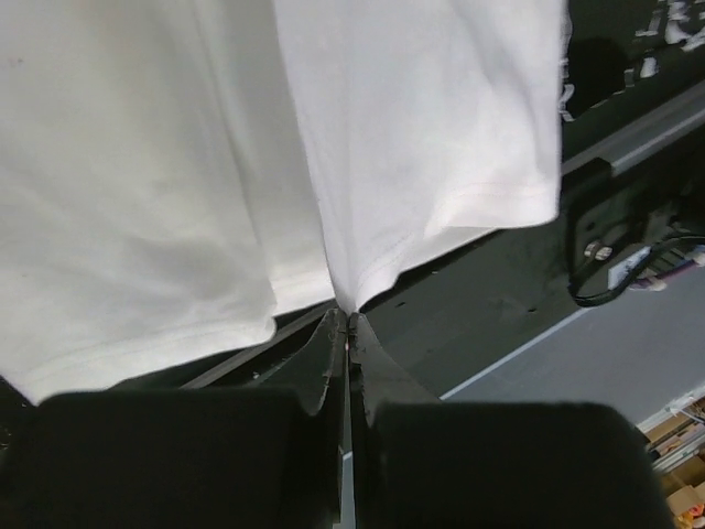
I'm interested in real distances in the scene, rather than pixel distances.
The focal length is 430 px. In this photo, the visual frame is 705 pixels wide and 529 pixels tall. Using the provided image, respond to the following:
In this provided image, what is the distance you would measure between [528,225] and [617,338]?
23.0 cm

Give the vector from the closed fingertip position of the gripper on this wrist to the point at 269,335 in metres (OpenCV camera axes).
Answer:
(-0.040, 0.014, 0.061)

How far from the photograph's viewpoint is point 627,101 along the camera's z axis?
0.711 feet

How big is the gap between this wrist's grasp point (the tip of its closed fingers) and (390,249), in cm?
5.7

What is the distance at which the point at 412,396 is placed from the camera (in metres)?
0.079

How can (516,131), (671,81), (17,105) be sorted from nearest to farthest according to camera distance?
(17,105) → (516,131) → (671,81)

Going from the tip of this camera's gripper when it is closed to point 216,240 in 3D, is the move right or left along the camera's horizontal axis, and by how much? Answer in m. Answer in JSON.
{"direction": "left", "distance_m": 0.052}

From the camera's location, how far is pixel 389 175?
18.2 cm

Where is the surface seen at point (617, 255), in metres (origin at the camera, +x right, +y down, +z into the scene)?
(0.167, -0.009, 0.270)

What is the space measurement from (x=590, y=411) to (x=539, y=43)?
7.05 inches

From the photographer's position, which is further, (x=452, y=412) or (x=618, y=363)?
(x=618, y=363)

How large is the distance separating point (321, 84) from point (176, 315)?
110 mm

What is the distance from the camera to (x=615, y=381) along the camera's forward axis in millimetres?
437

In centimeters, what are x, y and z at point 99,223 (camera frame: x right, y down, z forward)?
(-8.7, -1.6, 14.6)

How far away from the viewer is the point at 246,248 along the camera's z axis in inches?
6.91

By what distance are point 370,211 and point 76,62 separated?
11.1 cm

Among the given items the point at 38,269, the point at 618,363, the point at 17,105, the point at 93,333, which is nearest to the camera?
the point at 17,105

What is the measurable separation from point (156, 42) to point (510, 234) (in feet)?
0.620

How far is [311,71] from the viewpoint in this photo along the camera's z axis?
146 mm

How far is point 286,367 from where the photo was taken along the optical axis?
0.308ft

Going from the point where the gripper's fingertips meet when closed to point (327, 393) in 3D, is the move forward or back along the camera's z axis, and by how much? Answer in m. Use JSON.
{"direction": "back", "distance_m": 0.072}

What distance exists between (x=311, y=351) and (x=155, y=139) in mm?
89

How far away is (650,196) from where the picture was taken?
0.823 feet

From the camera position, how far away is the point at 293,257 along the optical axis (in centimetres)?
18.8

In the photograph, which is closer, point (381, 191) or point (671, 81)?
point (381, 191)

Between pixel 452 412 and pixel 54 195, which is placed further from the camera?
pixel 54 195

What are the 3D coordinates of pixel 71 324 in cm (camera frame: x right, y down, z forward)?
(-10.9, 2.2, 16.3)
